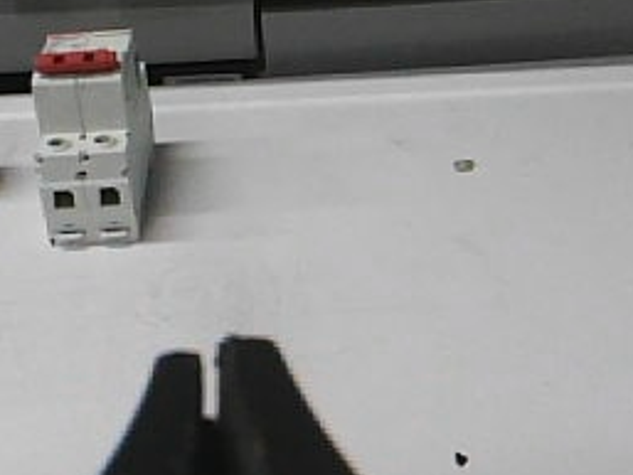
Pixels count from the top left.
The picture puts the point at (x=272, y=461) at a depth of 9.2 cm.
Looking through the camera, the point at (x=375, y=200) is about 48.1 cm away.
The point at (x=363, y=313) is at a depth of 42.1 cm.
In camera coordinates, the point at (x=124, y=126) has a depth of 45.2 cm.
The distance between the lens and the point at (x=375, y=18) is 56.7 cm.
